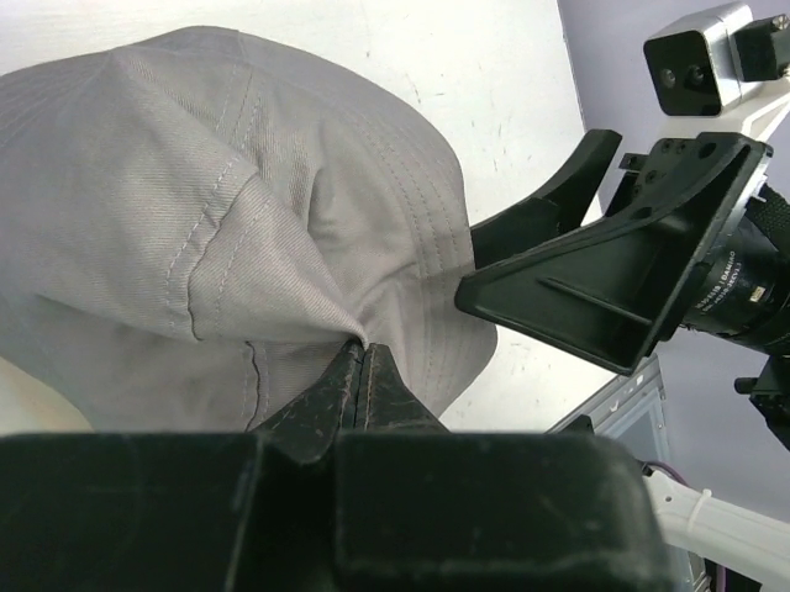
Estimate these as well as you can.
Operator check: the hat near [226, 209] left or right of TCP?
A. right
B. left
B
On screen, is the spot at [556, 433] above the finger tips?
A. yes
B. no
B
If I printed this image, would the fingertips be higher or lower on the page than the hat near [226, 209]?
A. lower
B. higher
A
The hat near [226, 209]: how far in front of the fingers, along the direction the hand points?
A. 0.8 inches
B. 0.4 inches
A
